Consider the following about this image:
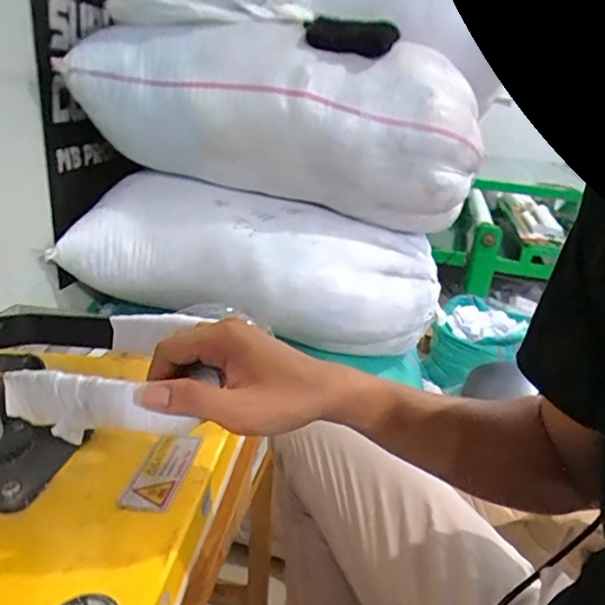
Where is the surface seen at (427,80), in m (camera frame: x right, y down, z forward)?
(0.271, -0.483, 1.153)

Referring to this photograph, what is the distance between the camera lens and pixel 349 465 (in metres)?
0.580

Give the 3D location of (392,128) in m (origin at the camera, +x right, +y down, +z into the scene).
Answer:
(0.190, -0.368, 1.119)

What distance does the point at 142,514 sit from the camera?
381 millimetres

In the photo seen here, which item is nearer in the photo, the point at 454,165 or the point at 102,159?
the point at 454,165

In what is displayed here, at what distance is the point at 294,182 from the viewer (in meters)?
1.257

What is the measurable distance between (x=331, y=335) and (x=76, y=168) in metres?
0.764

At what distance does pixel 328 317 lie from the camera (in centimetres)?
121.4

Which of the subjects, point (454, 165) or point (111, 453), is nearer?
point (111, 453)

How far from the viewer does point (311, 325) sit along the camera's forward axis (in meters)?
1.206

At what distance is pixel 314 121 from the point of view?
1.134 m

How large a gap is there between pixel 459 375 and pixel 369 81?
1.524 meters

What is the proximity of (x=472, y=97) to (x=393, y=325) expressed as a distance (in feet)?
1.773

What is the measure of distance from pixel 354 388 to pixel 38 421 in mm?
217

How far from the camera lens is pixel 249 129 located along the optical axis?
1.137 metres

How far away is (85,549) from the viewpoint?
349mm

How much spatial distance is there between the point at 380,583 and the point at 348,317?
75.7 centimetres

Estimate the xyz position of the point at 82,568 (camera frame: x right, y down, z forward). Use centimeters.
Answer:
(-13.9, 16.8, 33.5)

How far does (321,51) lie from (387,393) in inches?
37.78

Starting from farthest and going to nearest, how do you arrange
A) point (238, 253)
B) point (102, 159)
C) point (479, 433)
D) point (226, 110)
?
point (102, 159), point (238, 253), point (226, 110), point (479, 433)

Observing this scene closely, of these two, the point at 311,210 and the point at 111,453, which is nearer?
the point at 111,453

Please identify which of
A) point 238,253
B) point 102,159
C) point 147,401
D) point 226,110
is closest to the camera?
point 147,401

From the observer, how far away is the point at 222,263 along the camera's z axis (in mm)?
1214
